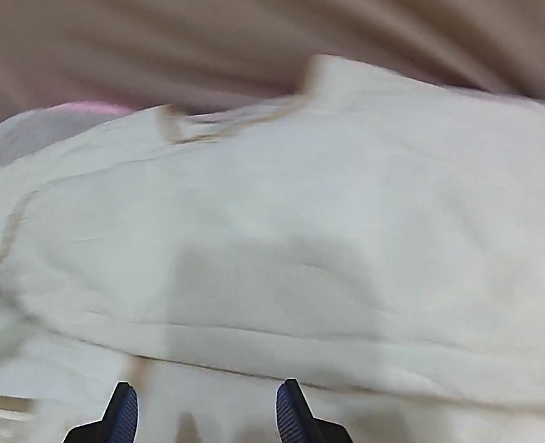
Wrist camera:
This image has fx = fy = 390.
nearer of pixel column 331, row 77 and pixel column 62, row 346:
Pixel column 62, row 346.
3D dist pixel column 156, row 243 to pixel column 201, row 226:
29 mm.
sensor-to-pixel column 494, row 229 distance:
175 mm.
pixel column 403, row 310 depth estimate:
159 mm.
